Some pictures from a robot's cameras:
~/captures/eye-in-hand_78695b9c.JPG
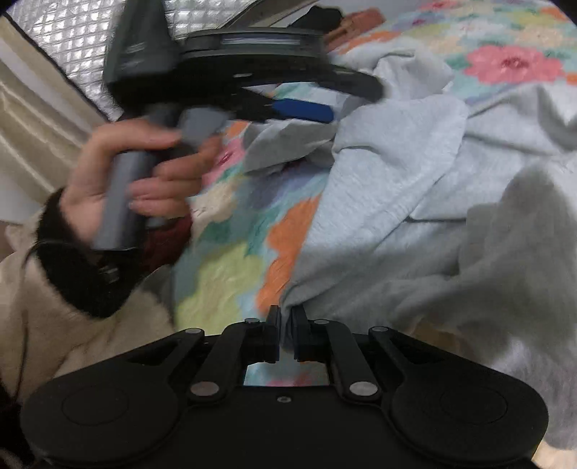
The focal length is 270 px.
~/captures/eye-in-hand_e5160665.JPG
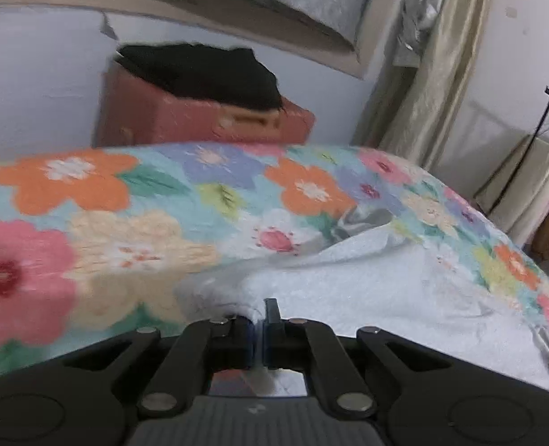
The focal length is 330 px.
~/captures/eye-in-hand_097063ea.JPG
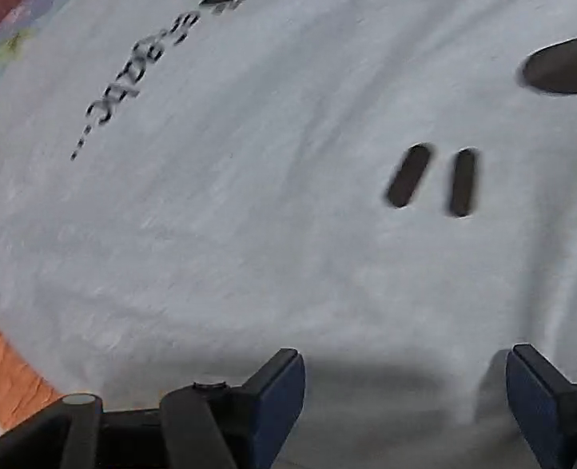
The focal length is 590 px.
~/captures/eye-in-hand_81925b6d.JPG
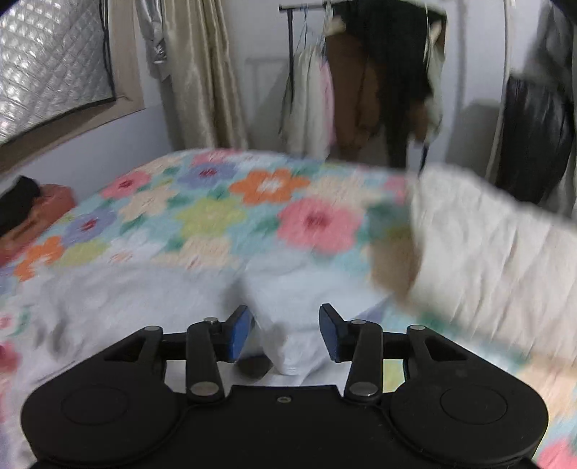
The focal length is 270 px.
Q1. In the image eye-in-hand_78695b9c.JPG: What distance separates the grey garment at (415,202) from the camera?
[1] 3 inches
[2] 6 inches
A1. [2]

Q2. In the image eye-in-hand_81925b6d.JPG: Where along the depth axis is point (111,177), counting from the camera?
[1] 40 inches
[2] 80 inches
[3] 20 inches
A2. [1]

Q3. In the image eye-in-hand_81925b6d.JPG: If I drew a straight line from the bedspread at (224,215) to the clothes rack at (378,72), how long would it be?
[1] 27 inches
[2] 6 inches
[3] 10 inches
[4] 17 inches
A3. [1]

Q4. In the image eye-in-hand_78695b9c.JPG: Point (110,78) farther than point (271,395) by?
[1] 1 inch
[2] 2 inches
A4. [2]

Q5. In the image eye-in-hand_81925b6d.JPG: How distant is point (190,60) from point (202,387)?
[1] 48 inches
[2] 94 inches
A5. [1]

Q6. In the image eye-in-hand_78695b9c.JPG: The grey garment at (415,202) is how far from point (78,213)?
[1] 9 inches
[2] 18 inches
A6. [1]

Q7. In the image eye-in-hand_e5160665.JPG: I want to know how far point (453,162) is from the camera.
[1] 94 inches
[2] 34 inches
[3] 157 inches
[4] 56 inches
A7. [4]

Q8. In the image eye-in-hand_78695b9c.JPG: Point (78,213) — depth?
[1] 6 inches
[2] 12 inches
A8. [1]

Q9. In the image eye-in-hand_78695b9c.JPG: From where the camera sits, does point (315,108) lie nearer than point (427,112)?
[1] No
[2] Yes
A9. [1]

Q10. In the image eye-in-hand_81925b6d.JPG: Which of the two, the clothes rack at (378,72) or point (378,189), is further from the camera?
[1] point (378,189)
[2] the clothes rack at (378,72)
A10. [2]

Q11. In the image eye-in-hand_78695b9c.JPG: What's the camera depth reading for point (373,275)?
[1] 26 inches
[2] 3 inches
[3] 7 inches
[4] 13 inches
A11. [3]

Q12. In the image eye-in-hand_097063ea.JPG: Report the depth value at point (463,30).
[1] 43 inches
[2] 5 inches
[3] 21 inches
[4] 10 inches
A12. [4]

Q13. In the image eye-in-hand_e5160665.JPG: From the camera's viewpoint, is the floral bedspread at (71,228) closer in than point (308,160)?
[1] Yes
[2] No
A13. [1]

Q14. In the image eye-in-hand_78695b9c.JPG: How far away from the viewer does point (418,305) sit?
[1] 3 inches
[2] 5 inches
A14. [2]

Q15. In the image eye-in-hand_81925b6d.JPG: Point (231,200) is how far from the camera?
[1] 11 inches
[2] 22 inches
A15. [2]

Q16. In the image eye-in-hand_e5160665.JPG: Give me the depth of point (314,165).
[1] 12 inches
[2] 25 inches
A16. [2]

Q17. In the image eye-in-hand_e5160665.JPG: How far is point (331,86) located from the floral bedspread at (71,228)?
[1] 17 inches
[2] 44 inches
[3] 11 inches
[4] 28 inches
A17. [2]

